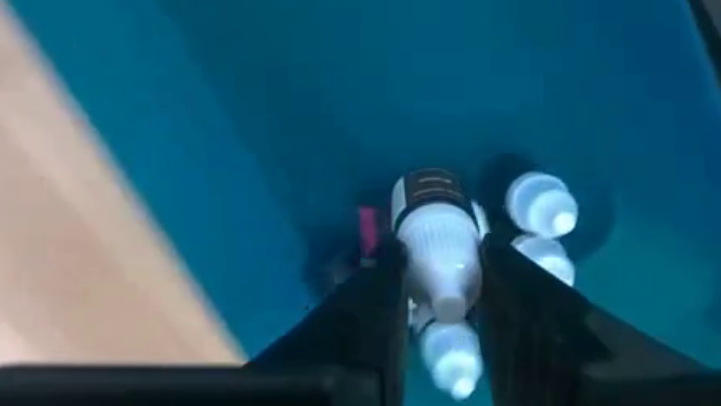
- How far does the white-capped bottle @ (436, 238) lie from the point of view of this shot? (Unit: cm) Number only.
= 10.0
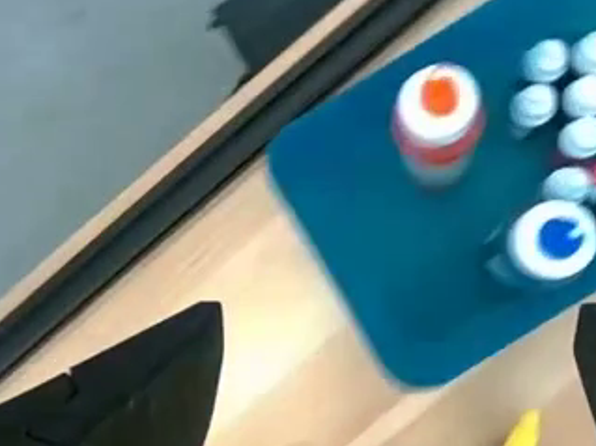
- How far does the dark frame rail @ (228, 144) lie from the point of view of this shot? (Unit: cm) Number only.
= 32.0
